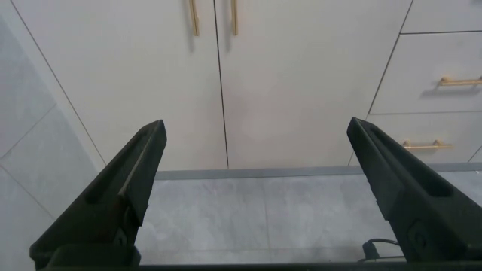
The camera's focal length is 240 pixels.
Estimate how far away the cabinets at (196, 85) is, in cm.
62.9
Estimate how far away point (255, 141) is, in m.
0.769
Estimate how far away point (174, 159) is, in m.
0.804
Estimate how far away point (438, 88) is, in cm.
66.0
